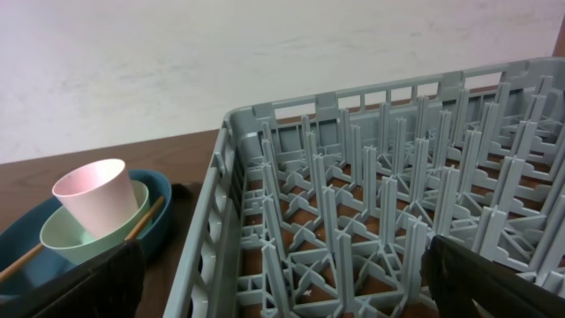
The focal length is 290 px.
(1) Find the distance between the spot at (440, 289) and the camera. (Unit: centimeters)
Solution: 8.5
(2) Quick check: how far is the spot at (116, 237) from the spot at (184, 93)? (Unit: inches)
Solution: 14.2
